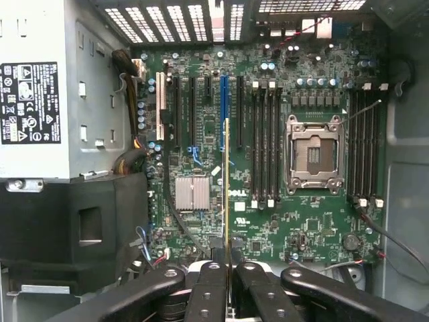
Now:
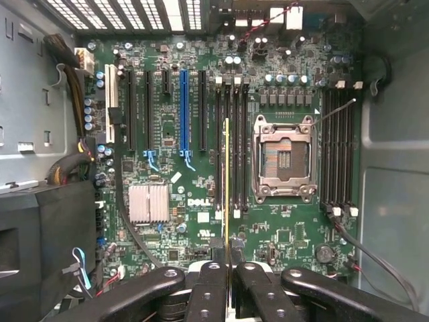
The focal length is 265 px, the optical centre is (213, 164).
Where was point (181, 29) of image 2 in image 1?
[222, 39]
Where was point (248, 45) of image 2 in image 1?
[281, 53]
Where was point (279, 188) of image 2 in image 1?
[309, 180]
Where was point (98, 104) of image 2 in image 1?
[149, 106]
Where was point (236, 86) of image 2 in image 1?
[270, 90]
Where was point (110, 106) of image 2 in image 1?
[160, 108]
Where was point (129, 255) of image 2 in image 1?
[174, 239]
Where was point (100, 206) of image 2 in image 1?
[150, 195]
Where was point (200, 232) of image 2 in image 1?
[237, 220]
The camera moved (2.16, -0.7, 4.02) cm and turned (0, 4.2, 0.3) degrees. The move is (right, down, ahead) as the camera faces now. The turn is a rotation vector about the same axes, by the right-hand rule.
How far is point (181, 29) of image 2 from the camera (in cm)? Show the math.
Match in image 1: (222, 39)
Lens distortion: small
With the camera's turn undone = (222, 39) rotated by (0, -4.2, -0.3) degrees = (202, 39)
Shift in x = 202 - 181 = 21 px
Pixels from centre = 202 - 213 = -11 px
Depth = (focal length × move right - pixels from centre × move ahead) / shift = (265 × 2.16 - (-11) × 4.02) / 21 = (572.4 - (-44.22)) / 21 = 616.62 / 21 = 29.4 cm
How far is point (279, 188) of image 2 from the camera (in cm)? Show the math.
Match in image 1: (309, 180)
Lens distortion: small
With the camera's turn undone = (309, 180) rotated by (0, -4.2, -0.3) degrees = (288, 179)
Shift in x = 288 - 279 = 9 px, too small to triangulate
Estimated depth ≈ 30.8 cm
